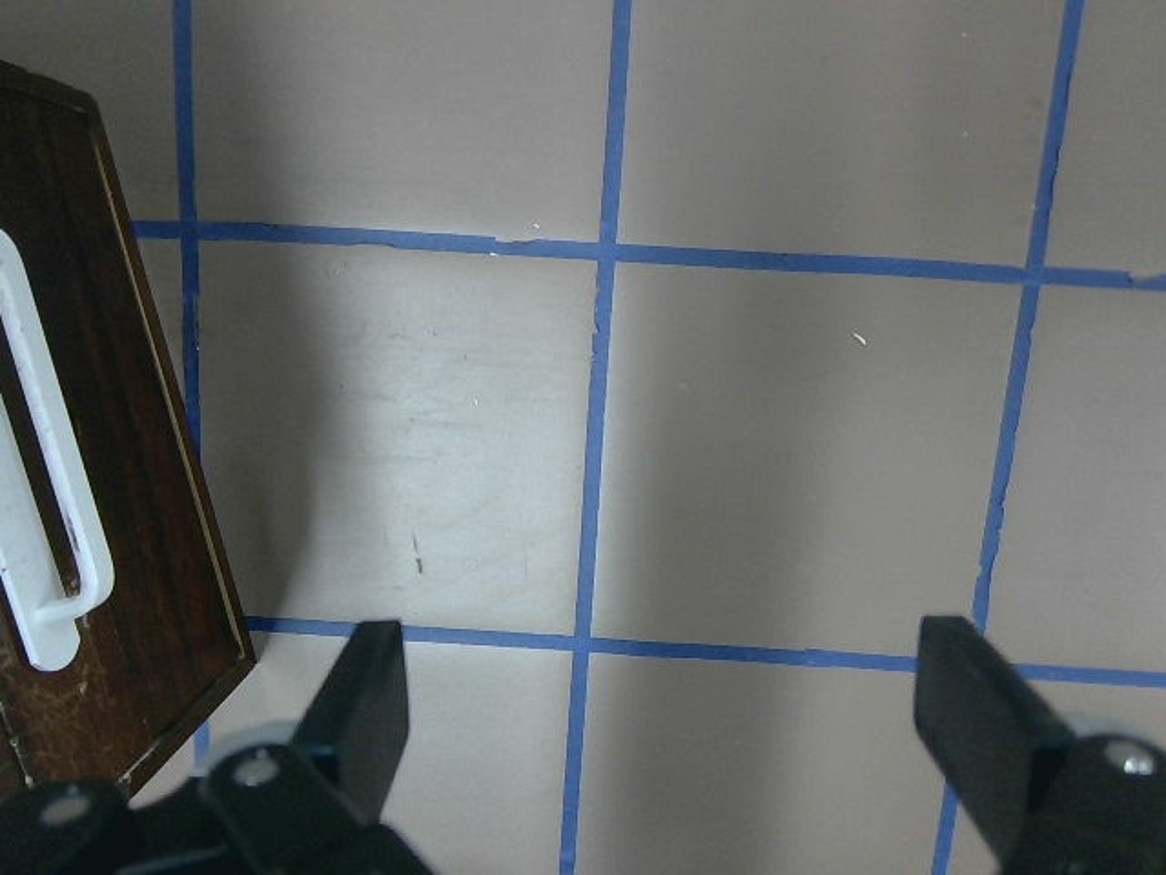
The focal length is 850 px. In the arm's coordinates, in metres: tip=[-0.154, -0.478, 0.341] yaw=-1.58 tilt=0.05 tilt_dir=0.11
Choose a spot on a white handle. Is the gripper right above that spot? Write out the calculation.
White handle: pixel (46, 611)
Spot straight below the gripper: (635, 408)
Error right in the image ≈ -0.240 m
Error up in the image ≈ -0.056 m
Image right, in the arm's axes = (cos(yaw), sin(yaw)) = (cos(-1.58), sin(-1.58)) = (-0.009, -1.000)
Image up, in the arm's axes = (-sin(yaw), cos(yaw)) = (1.000, -0.009)
Move = error right × image right + error up × image up = -0.240 × (-0.009, -1.000) + (-0.056) × (1.000, -0.009) = (-0.054, 0.241) m
Goal = tip + move = (-0.154, -0.478) + (-0.054, 0.241) = (-0.208, -0.237) m
Length of the move = √((-0.054)² + 0.241²) = 0.247 m
Lined up (within 0.02 m)? 0.247 ≥ 0.02, so no
